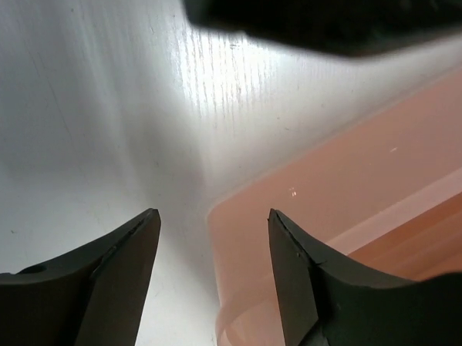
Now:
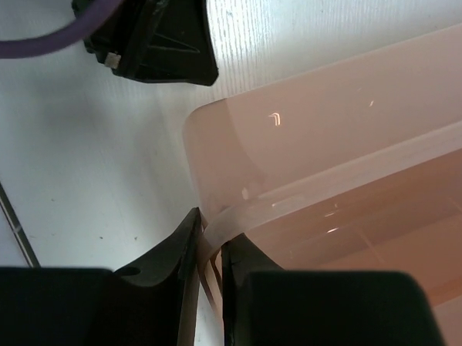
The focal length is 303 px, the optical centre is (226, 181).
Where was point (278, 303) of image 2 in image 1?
on the gripper
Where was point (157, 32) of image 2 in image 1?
moved
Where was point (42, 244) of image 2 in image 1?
hidden
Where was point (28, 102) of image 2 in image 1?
out of view
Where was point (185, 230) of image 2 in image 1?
on the gripper
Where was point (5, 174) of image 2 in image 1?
out of view
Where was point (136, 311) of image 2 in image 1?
on the gripper
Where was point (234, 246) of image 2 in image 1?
on the gripper
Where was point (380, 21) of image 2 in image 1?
out of view
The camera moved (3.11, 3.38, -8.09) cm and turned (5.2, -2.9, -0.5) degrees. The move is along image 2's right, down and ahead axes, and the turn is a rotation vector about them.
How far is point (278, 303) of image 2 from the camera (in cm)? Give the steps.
In image 1: it moves with the camera, so can't triangulate
Estimated depth ≈ 3.1 cm
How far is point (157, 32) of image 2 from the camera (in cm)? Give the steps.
In image 1: it moved, so can't triangulate
Estimated depth ≈ 17.8 cm
